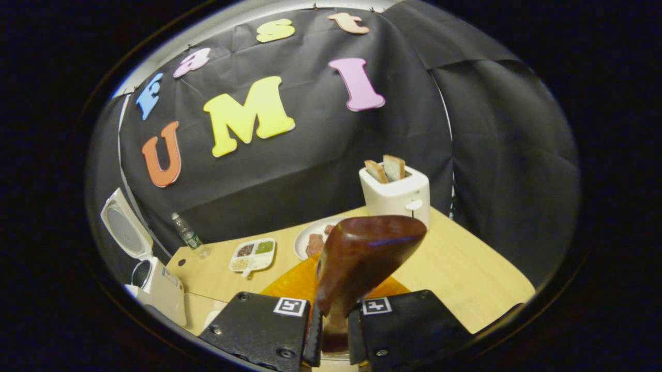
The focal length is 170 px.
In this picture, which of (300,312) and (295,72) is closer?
(300,312)

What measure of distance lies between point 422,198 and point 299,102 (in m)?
0.55

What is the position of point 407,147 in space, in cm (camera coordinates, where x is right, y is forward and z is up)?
(31.5, 64.1, 19.9)

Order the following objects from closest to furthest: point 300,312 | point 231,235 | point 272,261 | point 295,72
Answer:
1. point 300,312
2. point 272,261
3. point 295,72
4. point 231,235

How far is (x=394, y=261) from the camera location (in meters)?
0.05

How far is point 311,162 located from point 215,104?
1.676ft

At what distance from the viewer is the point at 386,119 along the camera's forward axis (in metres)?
0.60

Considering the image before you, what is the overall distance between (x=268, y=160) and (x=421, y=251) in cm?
58.0

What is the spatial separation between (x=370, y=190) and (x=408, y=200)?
0.11 m

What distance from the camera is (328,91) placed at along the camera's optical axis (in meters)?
0.54

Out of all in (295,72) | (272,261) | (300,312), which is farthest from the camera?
(295,72)

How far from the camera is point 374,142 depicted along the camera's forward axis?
620mm

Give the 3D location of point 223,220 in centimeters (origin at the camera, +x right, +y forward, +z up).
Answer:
(-46.7, 58.5, -15.5)

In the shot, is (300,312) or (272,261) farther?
(272,261)

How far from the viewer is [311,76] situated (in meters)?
0.52

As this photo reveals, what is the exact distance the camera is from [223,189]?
559 mm

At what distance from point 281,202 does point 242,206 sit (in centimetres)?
16.7

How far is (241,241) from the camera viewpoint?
537 millimetres

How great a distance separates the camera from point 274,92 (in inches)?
20.30

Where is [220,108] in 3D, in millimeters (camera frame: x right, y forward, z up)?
(-457, 482, 371)

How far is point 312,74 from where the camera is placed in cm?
51.5

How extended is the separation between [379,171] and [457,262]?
28.8 cm

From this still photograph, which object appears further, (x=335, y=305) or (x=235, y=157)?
(x=235, y=157)
